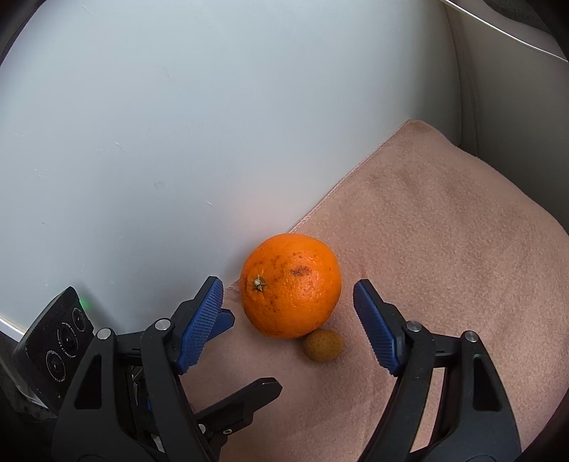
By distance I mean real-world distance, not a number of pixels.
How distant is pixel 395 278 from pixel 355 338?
0.040 meters

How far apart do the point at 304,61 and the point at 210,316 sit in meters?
0.137

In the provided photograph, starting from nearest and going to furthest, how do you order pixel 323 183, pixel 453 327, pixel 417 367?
pixel 417 367 < pixel 453 327 < pixel 323 183

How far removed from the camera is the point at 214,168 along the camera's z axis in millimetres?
106

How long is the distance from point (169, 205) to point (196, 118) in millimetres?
48

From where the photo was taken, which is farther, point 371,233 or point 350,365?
point 371,233

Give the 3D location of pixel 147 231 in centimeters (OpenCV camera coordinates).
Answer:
(-7.9, 0.4, 10.6)

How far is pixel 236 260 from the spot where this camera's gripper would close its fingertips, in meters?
0.046

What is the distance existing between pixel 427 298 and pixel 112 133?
174 millimetres

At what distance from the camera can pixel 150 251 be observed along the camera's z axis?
11.4 centimetres

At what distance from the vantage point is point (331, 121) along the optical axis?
0.122 meters

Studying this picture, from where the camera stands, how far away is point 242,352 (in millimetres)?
135

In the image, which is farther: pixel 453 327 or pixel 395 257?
pixel 395 257

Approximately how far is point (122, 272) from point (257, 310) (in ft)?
0.302

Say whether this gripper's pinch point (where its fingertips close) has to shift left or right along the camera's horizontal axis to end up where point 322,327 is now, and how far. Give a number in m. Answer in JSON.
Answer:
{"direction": "right", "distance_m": 0.020}

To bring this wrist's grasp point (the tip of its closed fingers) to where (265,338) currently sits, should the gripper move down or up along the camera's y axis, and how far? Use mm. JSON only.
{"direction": "down", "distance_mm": 40}

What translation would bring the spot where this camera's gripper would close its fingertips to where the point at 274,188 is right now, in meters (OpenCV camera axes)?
(-0.008, -0.059, 0.004)

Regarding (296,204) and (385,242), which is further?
(296,204)

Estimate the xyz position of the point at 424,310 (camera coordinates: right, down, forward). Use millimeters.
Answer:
(73, 45, 92)

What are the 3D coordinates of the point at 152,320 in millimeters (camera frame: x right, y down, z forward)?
(-115, 83, 150)

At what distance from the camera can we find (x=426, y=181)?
122 millimetres

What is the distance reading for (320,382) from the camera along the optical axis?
0.102m

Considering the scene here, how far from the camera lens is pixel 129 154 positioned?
3.09 inches

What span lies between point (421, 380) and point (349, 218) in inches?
4.36

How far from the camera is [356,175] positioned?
0.497 feet

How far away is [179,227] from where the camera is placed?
11.6 centimetres

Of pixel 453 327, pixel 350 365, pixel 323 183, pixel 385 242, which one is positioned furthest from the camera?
pixel 323 183
